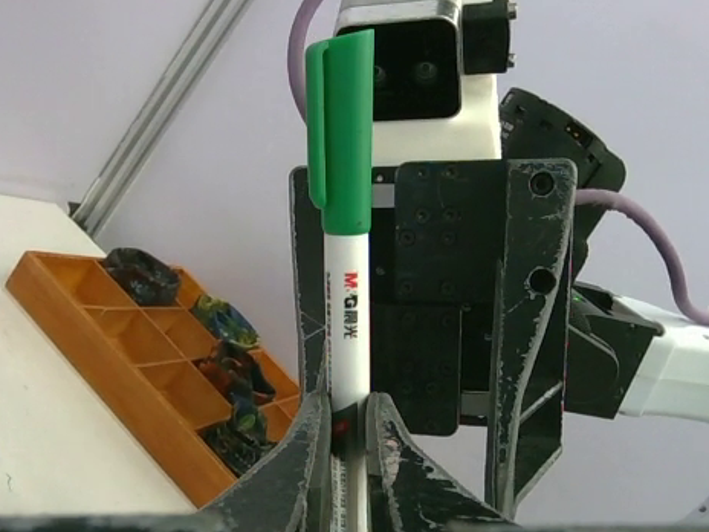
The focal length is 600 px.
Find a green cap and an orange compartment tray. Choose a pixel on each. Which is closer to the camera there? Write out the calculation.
Green cap: pixel (338, 61), depth ~ 11.9 cm
Orange compartment tray: pixel (83, 323), depth ~ 57.5 cm
Comparison: 11.9 < 57.5
Answer: green cap
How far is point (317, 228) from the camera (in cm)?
19.8
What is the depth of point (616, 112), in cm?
68.7
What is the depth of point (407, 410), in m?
0.225
